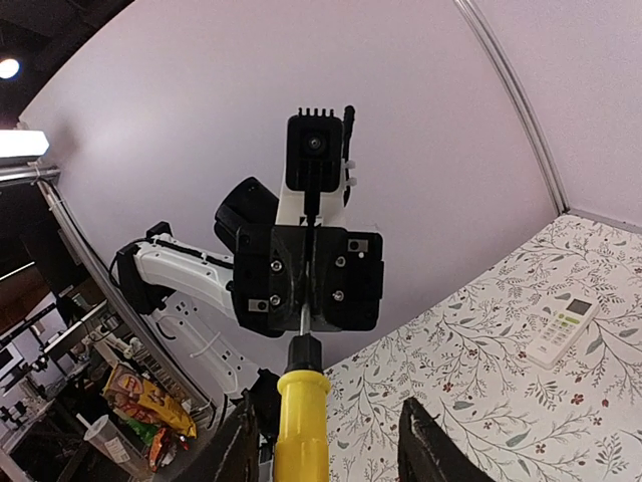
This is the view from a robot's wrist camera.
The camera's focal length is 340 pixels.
what is distance between the point at (205, 359) and the point at (58, 97)
[inches]
=> 26.9
what is distance between the point at (231, 18) and the point at (70, 15)
[inches]
=> 83.9
what is distance between the point at (552, 38) and the point at (583, 123)
[inches]
=> 6.8
hey which is further back, the point at (552, 38) or the point at (58, 97)
=> point at (58, 97)
Guess how far the point at (231, 18) is from the lens. [inches]
=> 23.0
